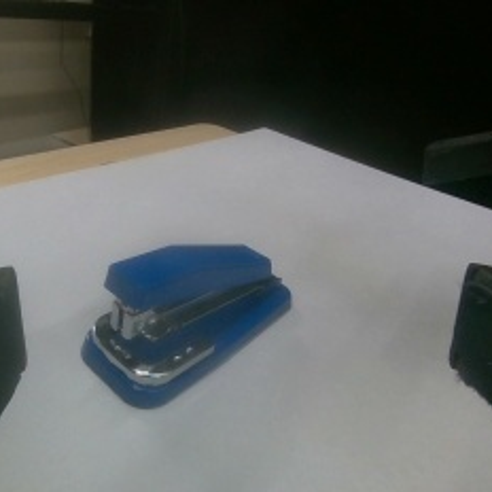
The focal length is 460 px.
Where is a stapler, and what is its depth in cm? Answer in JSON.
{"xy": [202, 295], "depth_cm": 24.4}
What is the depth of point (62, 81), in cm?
167.1
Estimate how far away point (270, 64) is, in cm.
90.4
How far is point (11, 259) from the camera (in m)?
0.300
